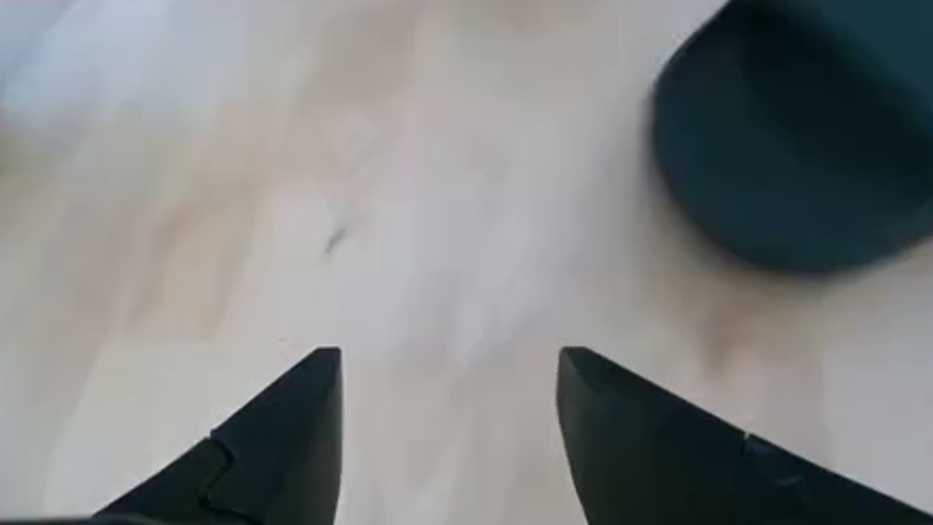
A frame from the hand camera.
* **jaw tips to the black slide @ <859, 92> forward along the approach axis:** 9.2 centimeters.
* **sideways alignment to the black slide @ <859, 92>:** 11.8 centimeters right.
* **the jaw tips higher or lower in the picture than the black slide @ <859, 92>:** Lower.
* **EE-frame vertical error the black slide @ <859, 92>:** 3.3 centimeters up.
